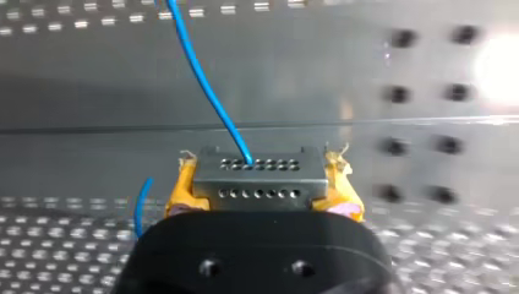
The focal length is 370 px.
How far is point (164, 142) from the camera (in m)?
0.256
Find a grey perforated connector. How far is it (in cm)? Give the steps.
Location: (257, 184)
Edge pixels: (194, 178), (326, 178)
Size in pixels = 326 - 194 = 132 px
Physical size: about 4.1 cm
Distance = focal length * physical size / size in pixels = 370 * 4.1 / 132 = 11.5 cm
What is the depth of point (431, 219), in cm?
24.7
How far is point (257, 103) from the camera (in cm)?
24.5
